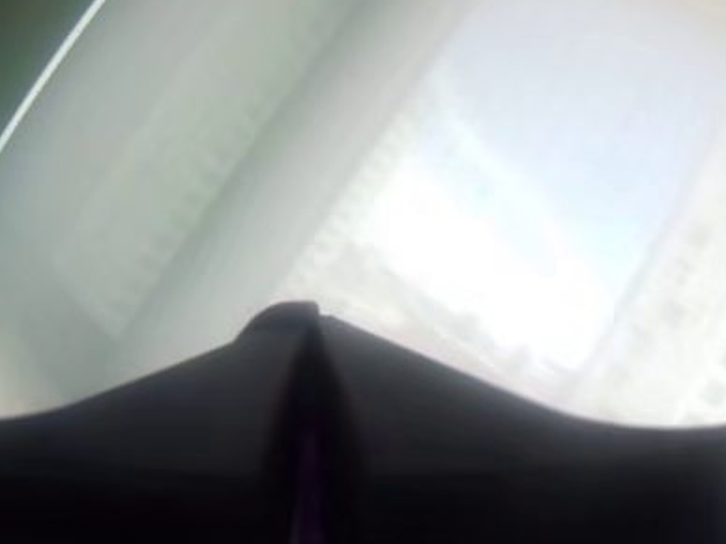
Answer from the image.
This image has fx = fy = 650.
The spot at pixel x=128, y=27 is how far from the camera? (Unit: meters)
1.033 m
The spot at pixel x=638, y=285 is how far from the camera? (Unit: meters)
0.697 m
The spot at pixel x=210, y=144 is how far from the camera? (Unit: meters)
0.923 m
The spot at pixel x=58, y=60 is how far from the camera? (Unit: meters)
1.079 m
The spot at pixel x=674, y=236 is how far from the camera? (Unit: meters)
0.691 m
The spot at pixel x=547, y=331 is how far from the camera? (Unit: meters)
0.723 m
